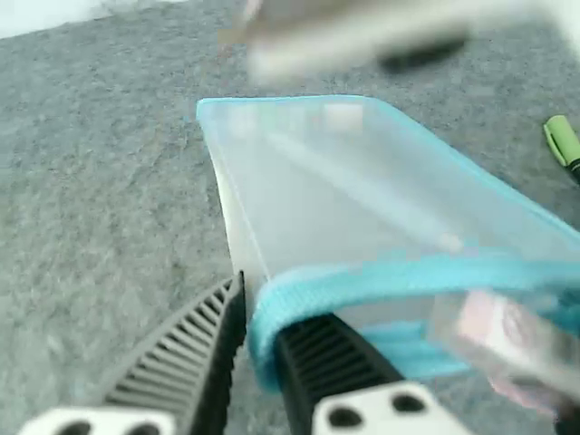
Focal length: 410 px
| more remote of the spot at (368, 270) and the spot at (194, 238) | the spot at (194, 238) |
| the spot at (287, 189) camera range | 205 mm |
| greater camera distance (the spot at (247, 67), the spot at (203, 307)) | the spot at (247, 67) |
